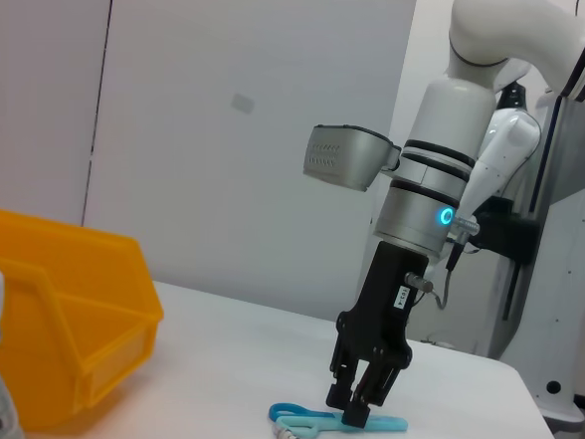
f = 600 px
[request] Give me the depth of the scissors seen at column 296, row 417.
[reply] Approx. 48.7 centimetres.
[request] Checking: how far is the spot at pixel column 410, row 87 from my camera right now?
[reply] Approx. 243.8 centimetres.
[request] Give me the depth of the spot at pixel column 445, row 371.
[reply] Approx. 68.8 centimetres.
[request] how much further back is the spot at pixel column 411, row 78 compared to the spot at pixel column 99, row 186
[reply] Approx. 158.0 centimetres.
